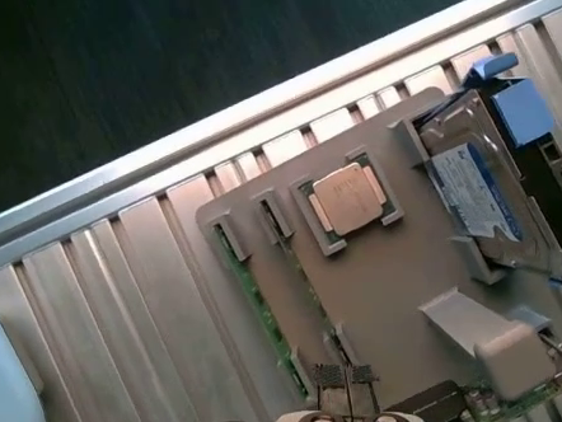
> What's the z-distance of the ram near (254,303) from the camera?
Approx. 13.8 in.
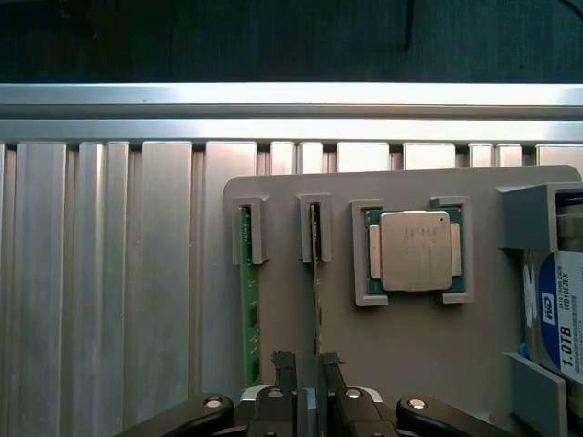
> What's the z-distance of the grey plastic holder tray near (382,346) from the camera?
Approx. 8.1 in.
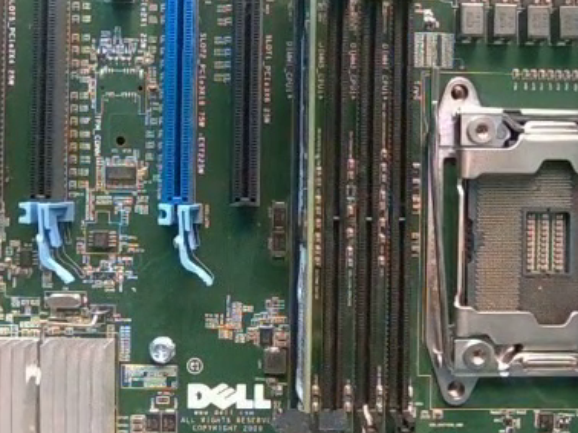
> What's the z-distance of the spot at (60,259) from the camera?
Approx. 7.4 in.
